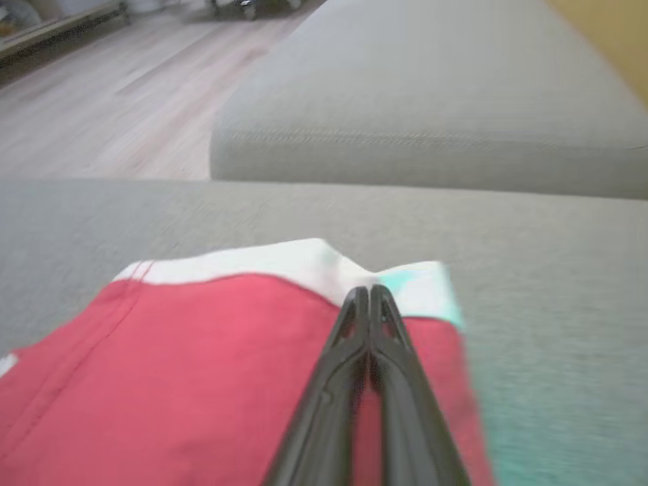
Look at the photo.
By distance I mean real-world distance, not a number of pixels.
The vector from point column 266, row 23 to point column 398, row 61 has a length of 2.04 m.
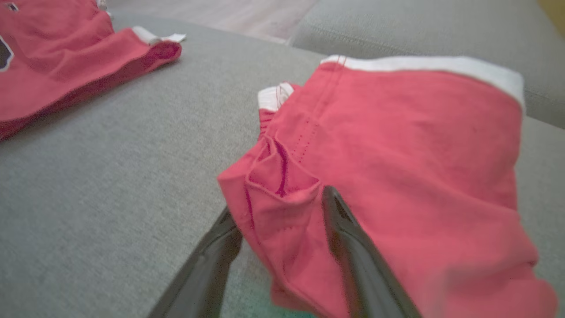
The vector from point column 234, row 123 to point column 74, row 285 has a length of 0.14 m.
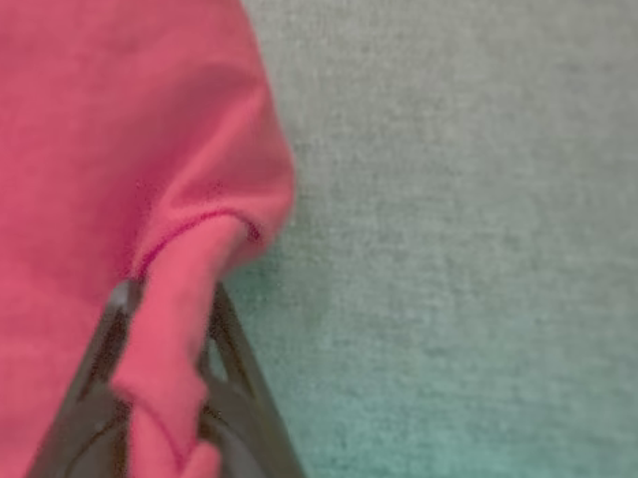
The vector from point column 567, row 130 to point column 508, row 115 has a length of 0.01 m.
